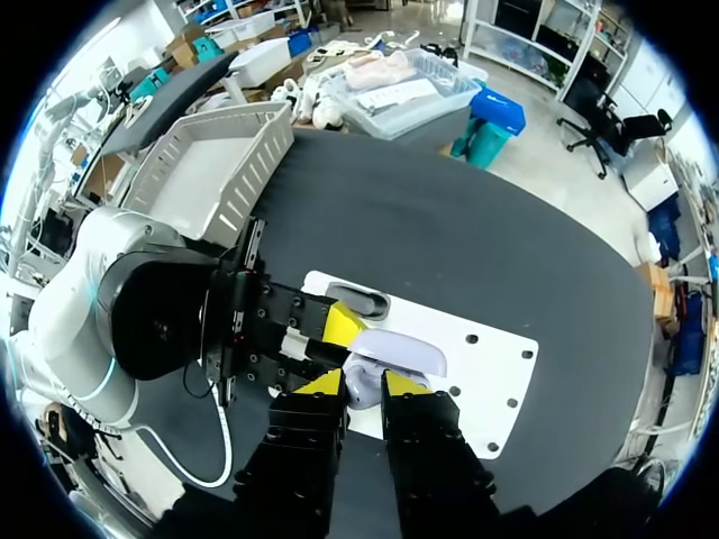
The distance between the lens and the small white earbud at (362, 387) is 4.0 inches.
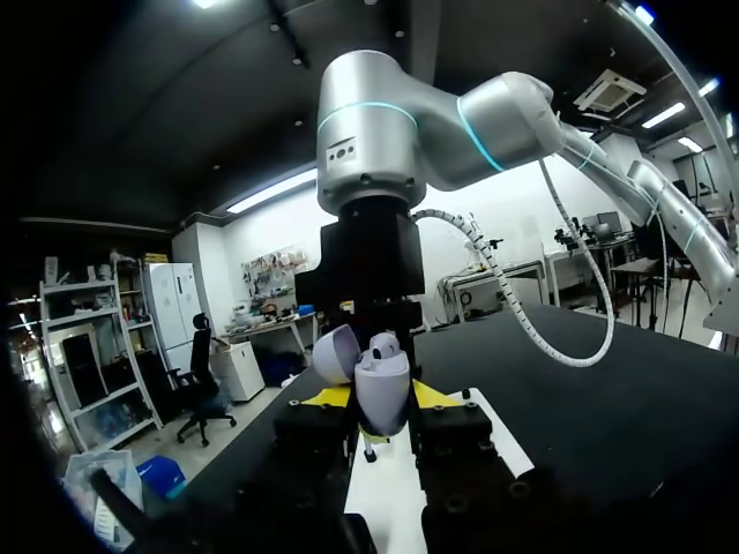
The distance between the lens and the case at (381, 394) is 3.6 inches.
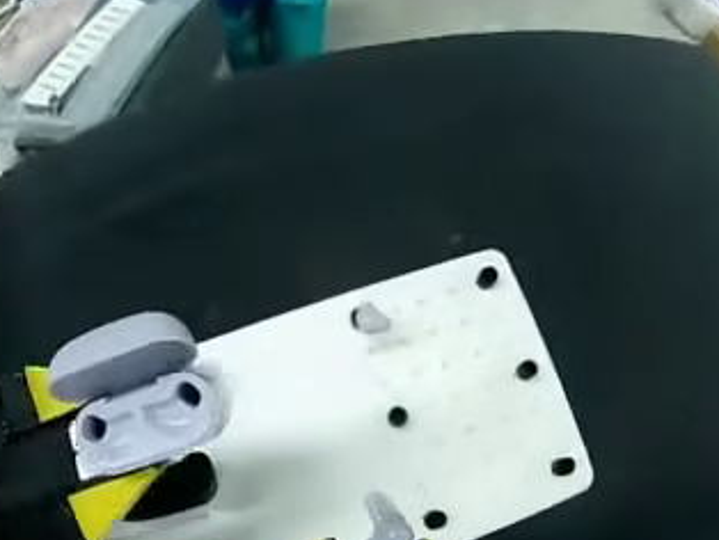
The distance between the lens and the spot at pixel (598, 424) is 10.2 inches.
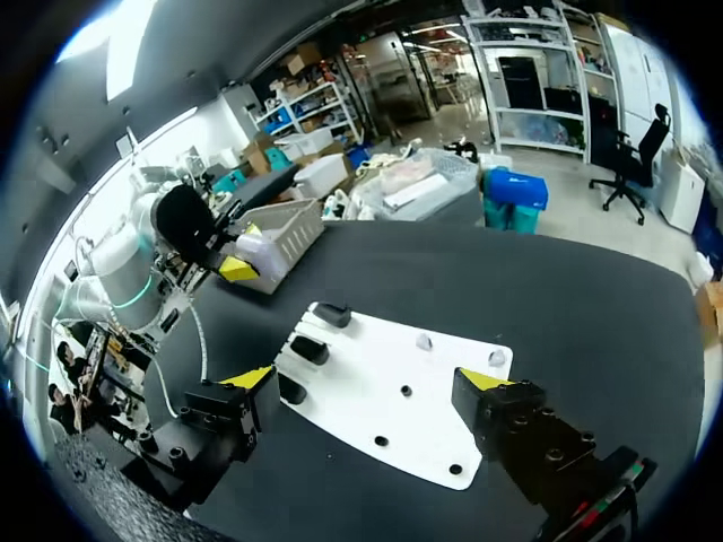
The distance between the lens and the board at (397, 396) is 9.2 inches.
